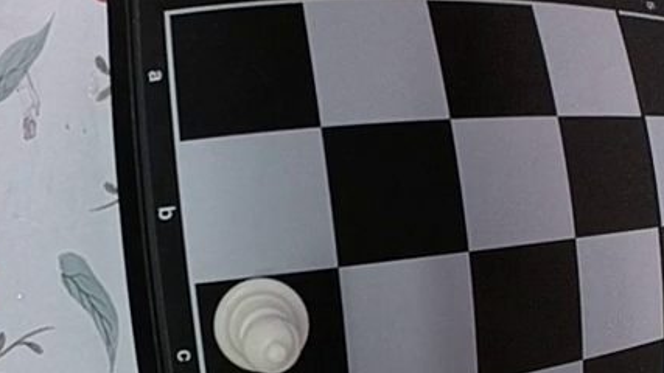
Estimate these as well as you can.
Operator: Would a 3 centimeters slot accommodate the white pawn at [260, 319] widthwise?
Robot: Yes
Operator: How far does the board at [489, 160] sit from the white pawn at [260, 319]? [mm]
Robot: 66 millimeters or so.
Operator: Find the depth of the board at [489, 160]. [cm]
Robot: Maybe 11.7 centimeters.
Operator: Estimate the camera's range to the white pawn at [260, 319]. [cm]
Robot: 10.6 centimeters or so.
